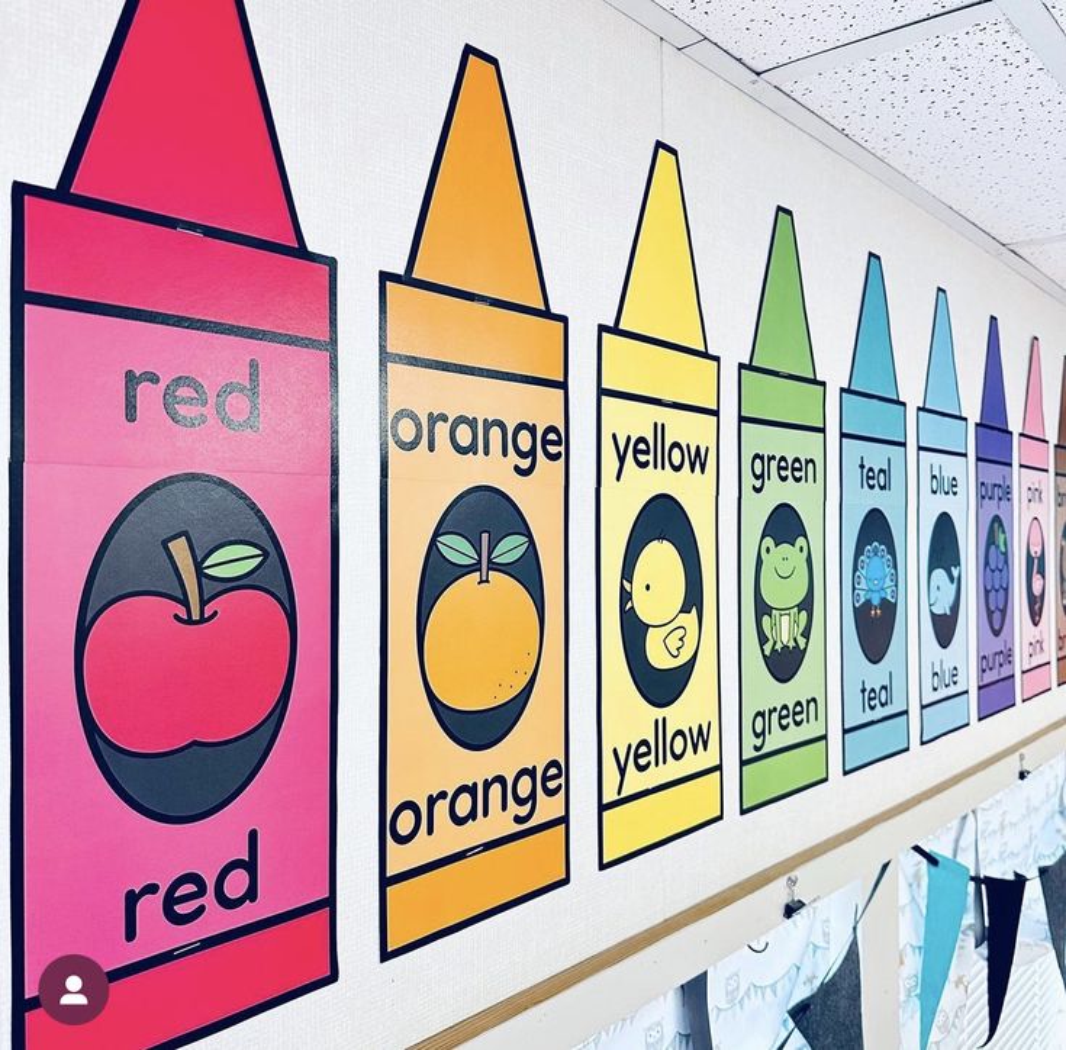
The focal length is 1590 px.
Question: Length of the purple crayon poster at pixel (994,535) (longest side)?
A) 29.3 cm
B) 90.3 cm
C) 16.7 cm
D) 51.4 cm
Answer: D

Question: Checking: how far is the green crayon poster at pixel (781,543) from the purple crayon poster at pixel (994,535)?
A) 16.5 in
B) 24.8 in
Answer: B

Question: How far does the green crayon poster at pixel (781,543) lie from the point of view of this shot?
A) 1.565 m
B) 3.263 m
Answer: A

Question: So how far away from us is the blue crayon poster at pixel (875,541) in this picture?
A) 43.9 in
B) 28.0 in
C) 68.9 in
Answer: C

